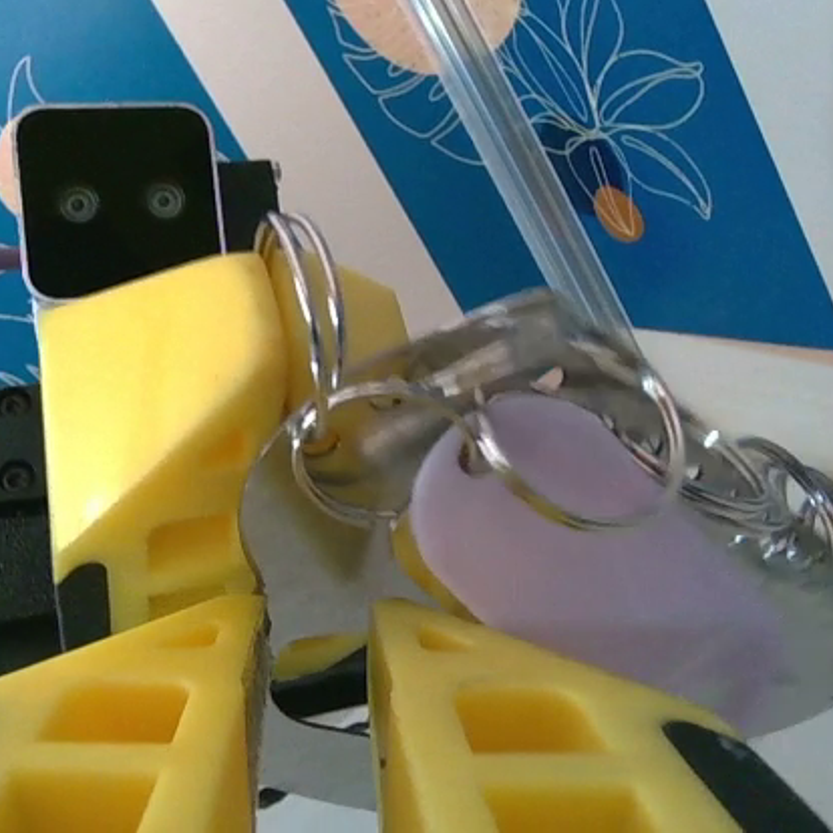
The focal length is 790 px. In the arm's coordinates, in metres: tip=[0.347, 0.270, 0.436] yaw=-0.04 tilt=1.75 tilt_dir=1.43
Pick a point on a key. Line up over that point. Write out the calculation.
Key: at (574, 572)
Spot straight below the gripper: (319, 632)
Error right in the image ~ 0.029 m
Error up in the image ~ -0.012 m (measured in the arm's xy plane; from this camera angle, the point appears above the landing spot)
Image right, in the arm's axes = (cos(yaw), sin(yaw)) = (cos(-0.04), sin(-0.04)) = (0.999, -0.040)
Image up, in the arm's axes = (-sin(yaw), cos(yaw)) = (0.040, 0.999)
Move = error right * image right + error up * image up = 0.029 * (0.999, -0.040) + (-0.012) * (0.040, 0.999) = (0.028, -0.013) m
Goal = tip + move = (0.347, 0.270) + (0.028, -0.013) = (0.375, 0.257) m
Length of the move = sqrt(0.028**2 + (-0.013)**2) = 0.031 m
Already lined up (within 0.02 m)? 0.031 >= 0.02, so no
